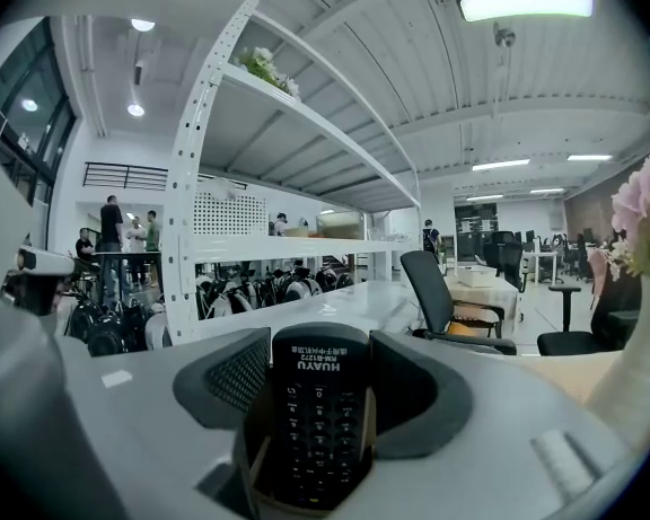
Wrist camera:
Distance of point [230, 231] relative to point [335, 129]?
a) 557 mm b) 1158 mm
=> a) 557 mm
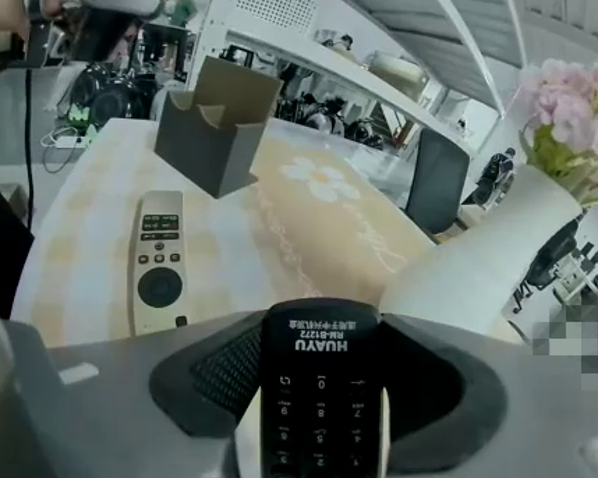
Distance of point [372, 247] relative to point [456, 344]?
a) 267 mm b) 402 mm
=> a) 267 mm
